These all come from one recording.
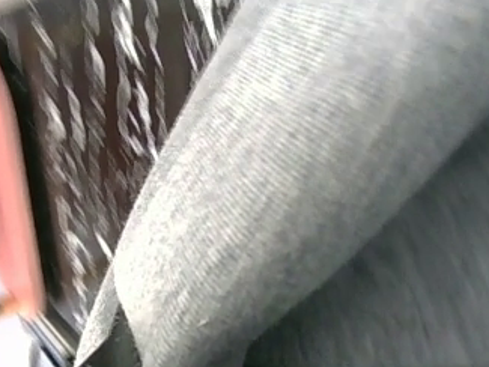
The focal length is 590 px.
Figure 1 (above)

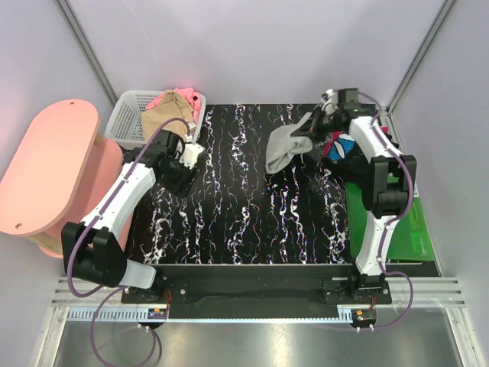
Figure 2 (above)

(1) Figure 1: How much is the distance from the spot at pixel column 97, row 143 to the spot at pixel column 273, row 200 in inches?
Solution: 18.7 inches
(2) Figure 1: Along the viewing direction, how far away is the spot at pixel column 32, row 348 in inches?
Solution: 36.6 inches
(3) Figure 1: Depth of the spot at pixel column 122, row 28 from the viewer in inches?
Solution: 17.5 inches
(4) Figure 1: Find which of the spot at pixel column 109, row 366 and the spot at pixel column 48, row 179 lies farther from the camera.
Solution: the spot at pixel column 48, row 179
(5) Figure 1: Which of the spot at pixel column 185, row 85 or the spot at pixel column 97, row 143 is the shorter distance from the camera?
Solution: the spot at pixel column 185, row 85
